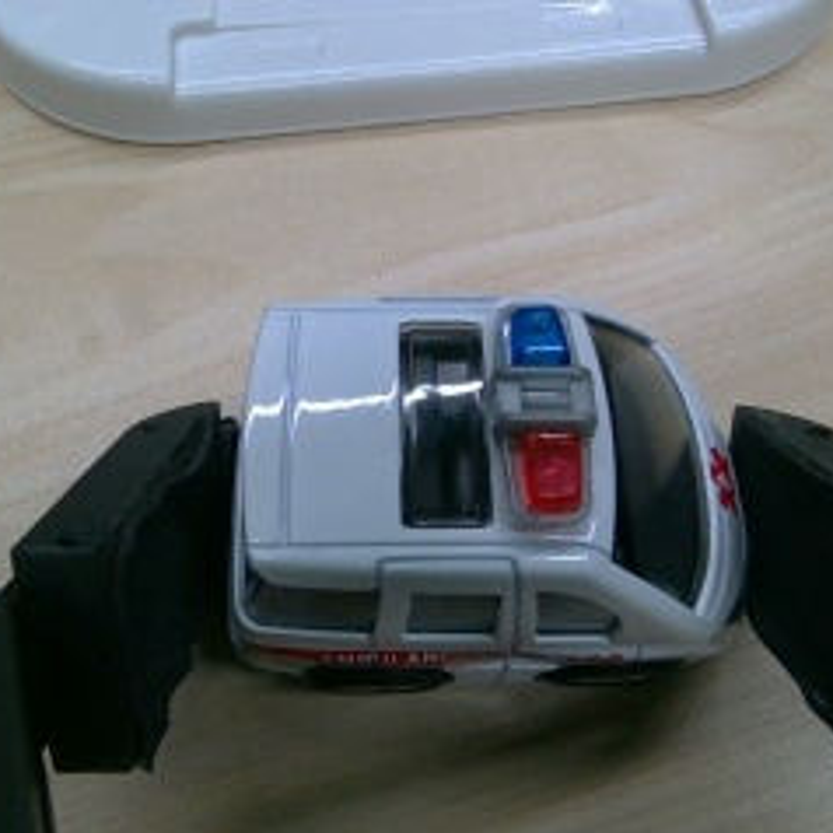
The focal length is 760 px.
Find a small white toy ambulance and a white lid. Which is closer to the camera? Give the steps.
Small white toy ambulance: at (488, 512), depth ≈ 7.3 cm
White lid: at (152, 71), depth ≈ 12.9 cm
Comparison: 7.3 < 12.9
Answer: small white toy ambulance
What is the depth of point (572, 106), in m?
0.140
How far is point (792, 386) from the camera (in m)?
0.118
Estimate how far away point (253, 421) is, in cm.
7.8
